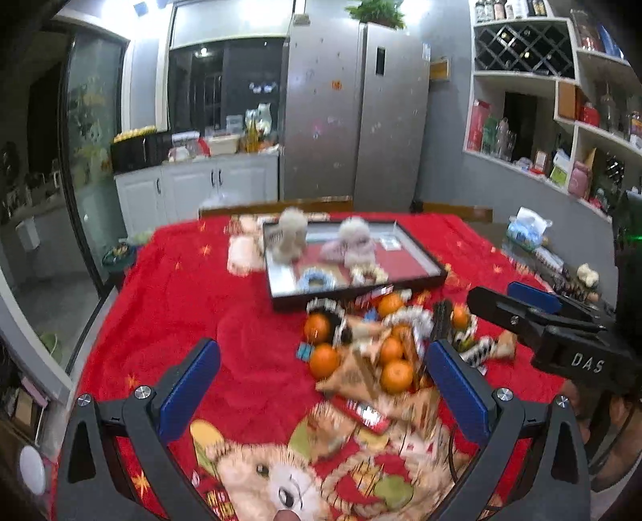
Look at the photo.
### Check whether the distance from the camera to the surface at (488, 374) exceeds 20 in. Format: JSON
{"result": false}

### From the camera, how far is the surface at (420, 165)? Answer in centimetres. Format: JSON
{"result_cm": 155.1}

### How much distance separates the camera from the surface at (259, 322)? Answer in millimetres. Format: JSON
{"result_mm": 333}

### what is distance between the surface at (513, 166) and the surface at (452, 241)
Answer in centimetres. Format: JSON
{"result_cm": 72.7}

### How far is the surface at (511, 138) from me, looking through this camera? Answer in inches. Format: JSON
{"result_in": 34.9}

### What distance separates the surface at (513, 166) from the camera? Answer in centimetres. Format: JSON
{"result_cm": 83.3}

